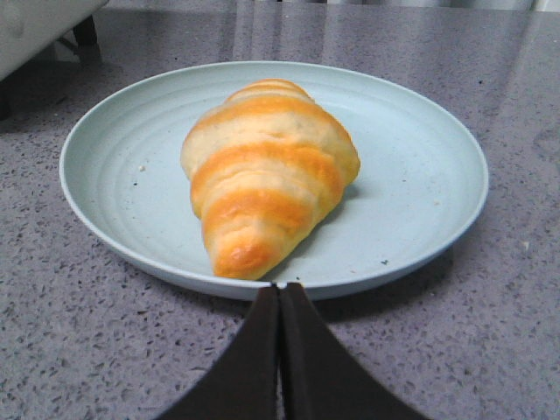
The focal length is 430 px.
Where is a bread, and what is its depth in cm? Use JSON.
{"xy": [262, 178], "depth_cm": 17.2}
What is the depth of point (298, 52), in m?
0.396
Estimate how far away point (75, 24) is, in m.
0.332
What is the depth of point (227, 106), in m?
0.199
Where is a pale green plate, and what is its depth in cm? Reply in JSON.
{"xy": [419, 192], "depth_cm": 22.2}
